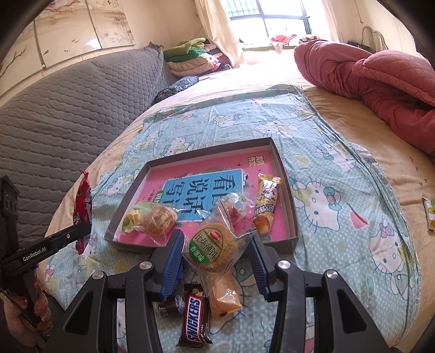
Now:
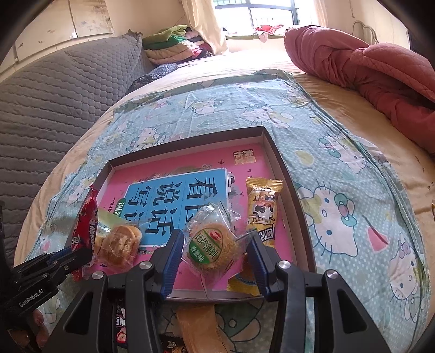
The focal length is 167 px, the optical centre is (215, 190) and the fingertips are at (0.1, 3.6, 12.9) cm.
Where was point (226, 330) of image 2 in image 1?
[237, 277]
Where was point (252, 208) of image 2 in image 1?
[260, 191]
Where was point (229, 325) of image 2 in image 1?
[239, 273]
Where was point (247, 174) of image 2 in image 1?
[258, 173]
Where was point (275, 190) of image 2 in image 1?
[277, 182]
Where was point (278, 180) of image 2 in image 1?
[280, 178]
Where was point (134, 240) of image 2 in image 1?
[172, 219]
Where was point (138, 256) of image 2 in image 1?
[174, 229]
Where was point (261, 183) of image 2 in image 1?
[268, 178]
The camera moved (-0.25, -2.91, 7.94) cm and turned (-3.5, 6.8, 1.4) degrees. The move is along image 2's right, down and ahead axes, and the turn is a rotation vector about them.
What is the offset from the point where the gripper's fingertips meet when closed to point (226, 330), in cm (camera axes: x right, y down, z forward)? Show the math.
Same point in image 1: (237, 277)
Lens distortion: too large to triangulate
Depth by eye ~ 10.7 cm
Right of the camera ~ 1.0 cm
Down from the camera ~ 12.3 cm
Offset = (right, down, depth) - fingertips = (1.0, 12.3, 10.7) - (0.1, 3.6, 12.9) = (0.9, 8.7, -2.2) cm
If I closed now, would that point be between the fingertips? no
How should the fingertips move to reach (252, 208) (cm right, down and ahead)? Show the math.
Same point in image 1: (260, 191)
Lens distortion: small
Corrected for the turn = (260, 191) rotated by (3.5, -6.8, -1.4) degrees = (239, 180)
Shift in y = 180 - 208 = -28 px
Pixels from centre = 180 - 190 = -10 px
Depth = (focal length * move down - pixels from centre * move ahead) / shift = (167 * (-2.91) - (-10) * 7.94) / (-28) = (-485.97 - (-79.4)) / (-28) = -406.57 / (-28) = 14.5 cm
Right of the camera ~ 3.3 cm
Down from the camera ~ 1.7 cm
Offset = (right, down, depth) - fingertips = (3.3, 1.7, 14.5) - (0.1, 3.6, 12.9) = (3.2, -1.9, 1.6) cm
If I closed now, would that point be between the fingertips? no
